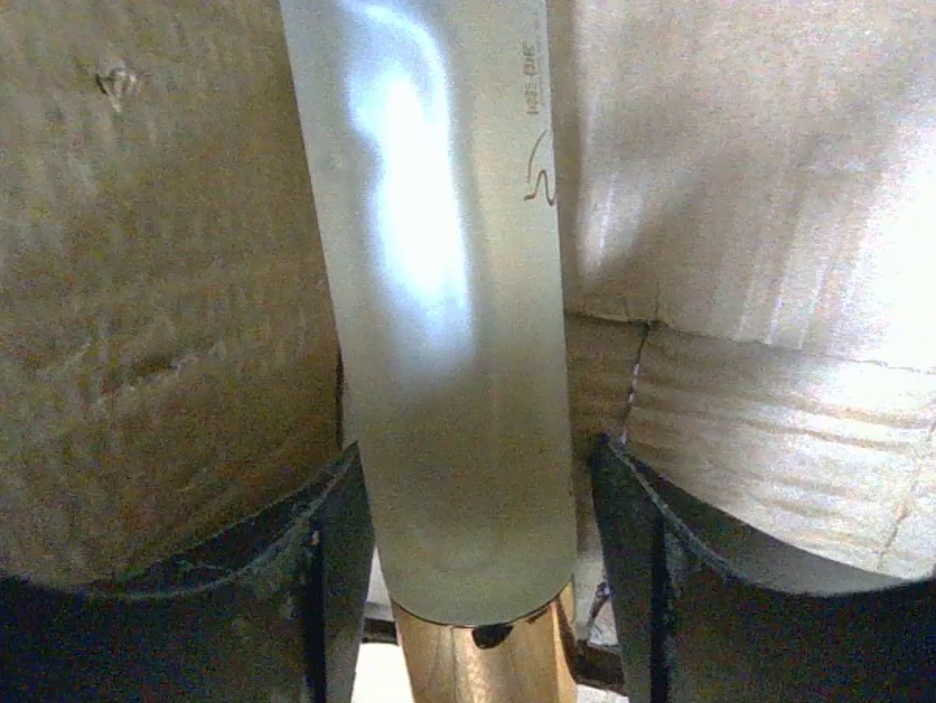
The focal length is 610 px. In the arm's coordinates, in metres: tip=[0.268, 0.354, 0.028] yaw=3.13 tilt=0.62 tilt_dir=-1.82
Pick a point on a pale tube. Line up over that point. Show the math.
Pale tube: pixel (423, 97)
Spot straight below the gripper: (485, 448)
Error right in the image: about -0.014 m
Error up in the image: about 0.075 m
Image right, in the arm's axes = (cos(yaw), sin(yaw)) = (cos(3.13), sin(3.13)) = (-1.000, 0.012)
Image up, in the arm's axes = (-sin(yaw), cos(yaw)) = (-0.012, -1.000)
Move = error right * image right + error up * image up = -0.014 * (-1.000, 0.012) + 0.075 * (-0.012, -1.000) = (0.013, -0.075) m
Goal = tip + move = (0.268, 0.354) + (0.013, -0.075) = (0.281, 0.279) m
Length of the move = sqrt(0.013^2 + (-0.075)^2) = 0.076 m
Lined up to begin with (within 0.02 m)? 0.076 >= 0.02, so no
